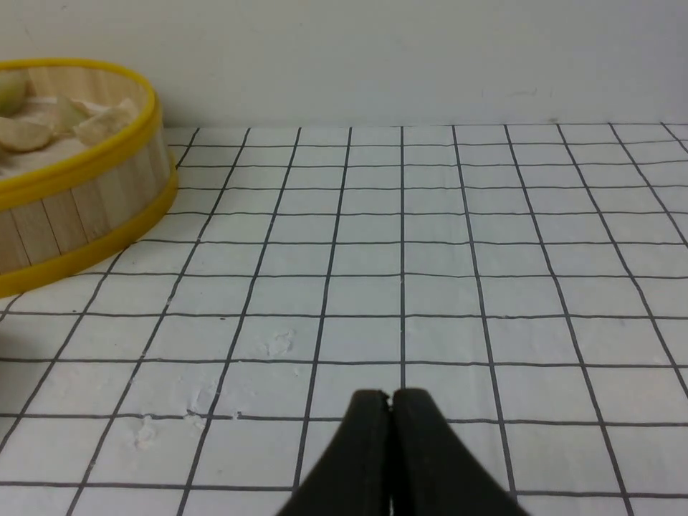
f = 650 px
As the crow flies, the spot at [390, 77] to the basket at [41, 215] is 31.6 centimetres.
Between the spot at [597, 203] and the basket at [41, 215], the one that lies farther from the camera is the spot at [597, 203].
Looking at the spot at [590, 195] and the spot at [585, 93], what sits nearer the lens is the spot at [590, 195].
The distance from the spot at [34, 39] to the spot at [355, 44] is 26.7 centimetres.
